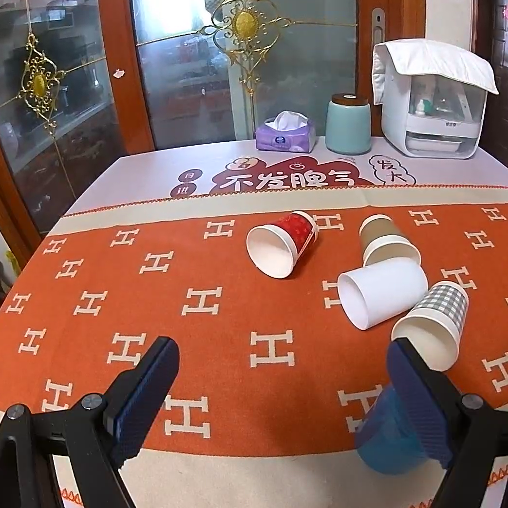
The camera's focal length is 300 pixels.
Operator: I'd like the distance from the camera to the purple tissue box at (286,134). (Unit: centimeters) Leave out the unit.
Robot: 67.5
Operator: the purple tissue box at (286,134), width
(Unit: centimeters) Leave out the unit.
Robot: 14.5
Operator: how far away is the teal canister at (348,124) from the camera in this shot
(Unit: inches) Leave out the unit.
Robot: 25.0
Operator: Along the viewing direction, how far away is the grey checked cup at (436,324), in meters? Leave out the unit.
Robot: 0.253
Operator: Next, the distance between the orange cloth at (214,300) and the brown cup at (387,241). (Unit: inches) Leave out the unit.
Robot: 8.7
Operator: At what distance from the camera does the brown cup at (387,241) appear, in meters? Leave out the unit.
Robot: 0.334
